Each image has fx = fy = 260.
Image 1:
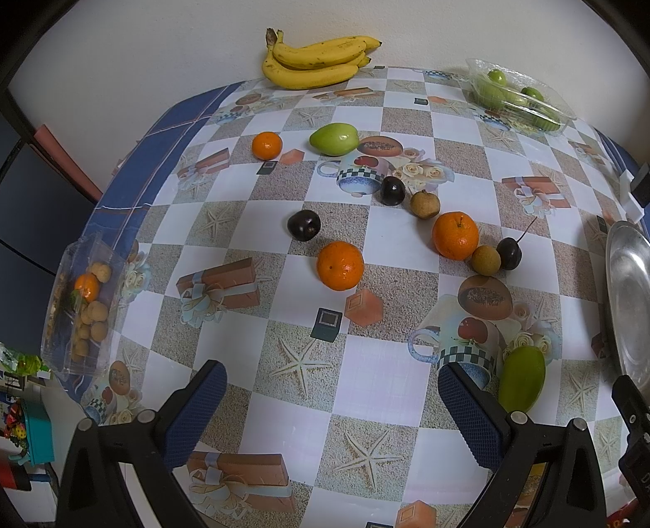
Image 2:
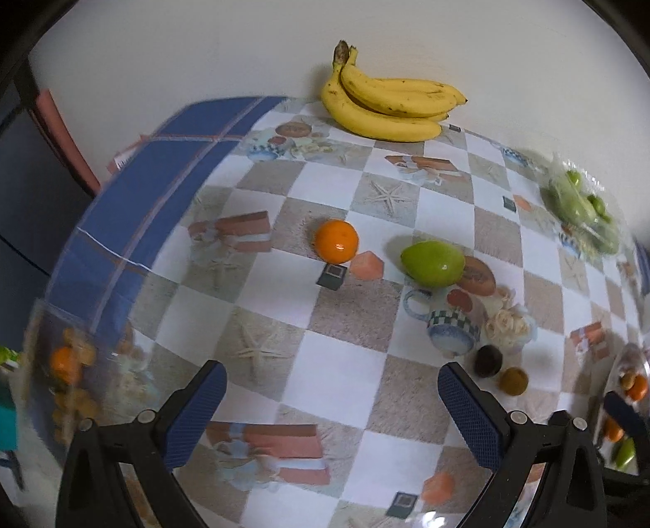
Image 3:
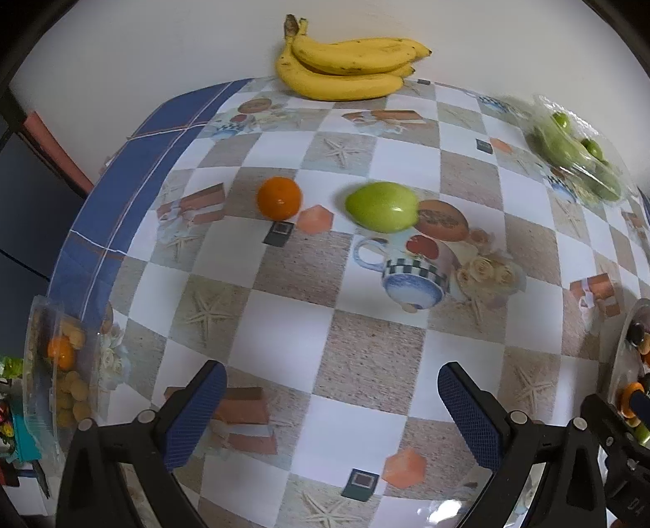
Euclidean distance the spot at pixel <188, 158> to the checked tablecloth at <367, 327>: 30cm.
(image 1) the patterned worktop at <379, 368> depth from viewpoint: 17cm.
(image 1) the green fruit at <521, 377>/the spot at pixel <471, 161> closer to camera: The green fruit at <521, 377>.
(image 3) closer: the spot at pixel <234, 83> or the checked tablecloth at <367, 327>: The checked tablecloth at <367, 327>.
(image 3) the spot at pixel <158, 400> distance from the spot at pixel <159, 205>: 22cm.
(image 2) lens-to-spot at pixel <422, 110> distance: 28cm.
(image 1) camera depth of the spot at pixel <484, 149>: 25cm.
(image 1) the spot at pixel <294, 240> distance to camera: 24cm.
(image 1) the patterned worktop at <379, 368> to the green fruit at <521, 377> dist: 11cm.
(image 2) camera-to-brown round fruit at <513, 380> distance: 15cm.
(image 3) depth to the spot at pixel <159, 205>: 26cm.
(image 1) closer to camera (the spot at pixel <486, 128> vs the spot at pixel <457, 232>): The spot at pixel <457, 232>.
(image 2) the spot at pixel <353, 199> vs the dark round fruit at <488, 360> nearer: The dark round fruit at <488, 360>.
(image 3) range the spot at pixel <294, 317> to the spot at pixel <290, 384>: 5cm.
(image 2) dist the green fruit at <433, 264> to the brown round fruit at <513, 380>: 12cm.
